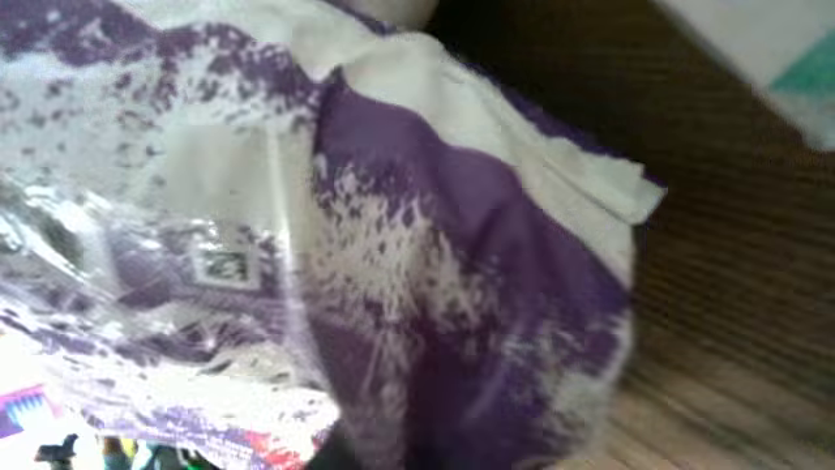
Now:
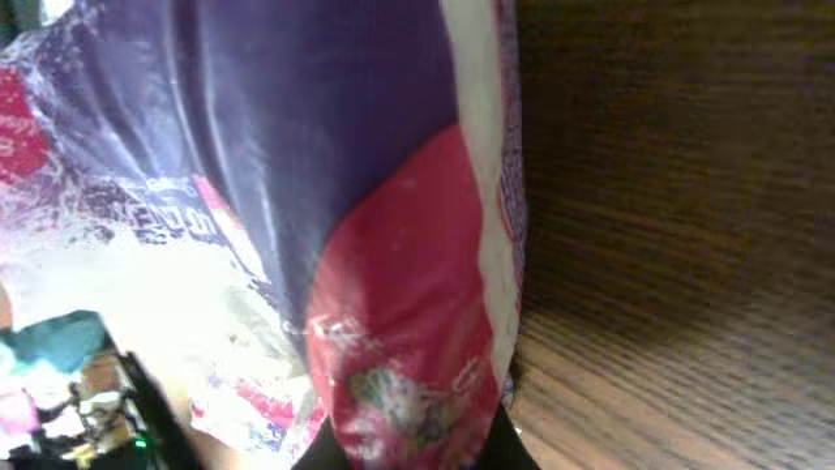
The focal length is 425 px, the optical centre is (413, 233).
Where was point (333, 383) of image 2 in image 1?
moved
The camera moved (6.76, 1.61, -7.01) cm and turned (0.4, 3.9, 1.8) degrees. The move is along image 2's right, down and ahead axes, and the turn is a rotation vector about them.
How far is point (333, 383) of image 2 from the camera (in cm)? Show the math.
Same point in image 1: it moved, so can't triangulate
Depth ≈ 6.3 cm
